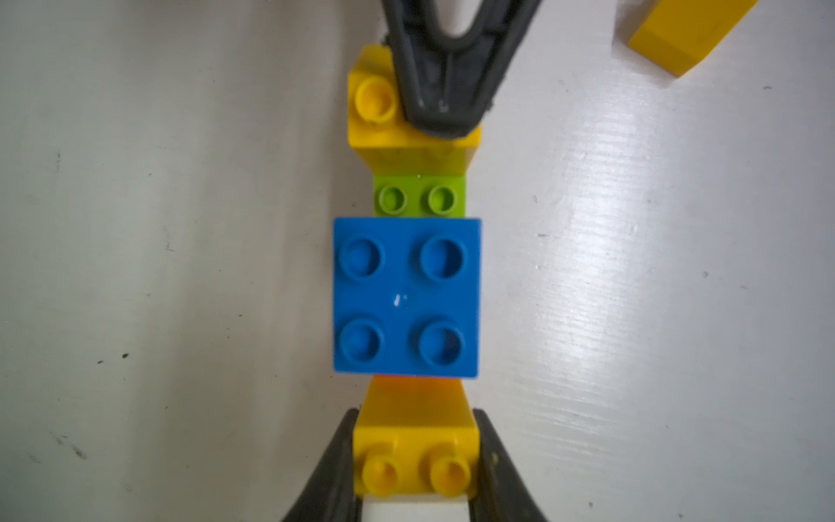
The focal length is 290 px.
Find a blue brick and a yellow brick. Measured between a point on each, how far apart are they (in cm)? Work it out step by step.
Blue brick: pixel (407, 265), depth ≈ 7.4 cm
Yellow brick: pixel (415, 432), depth ≈ 7.2 cm
Gap in the image plane ≈ 3.9 cm
Depth gap = 7.4 - 7.2 = 0.2 cm
Distance = √(gap in the image plane² + depth gap²) = √(3.9² + 0.2²) = 3.9 cm
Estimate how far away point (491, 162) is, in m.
0.154
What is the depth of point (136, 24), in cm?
16.9
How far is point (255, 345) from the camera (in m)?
0.164
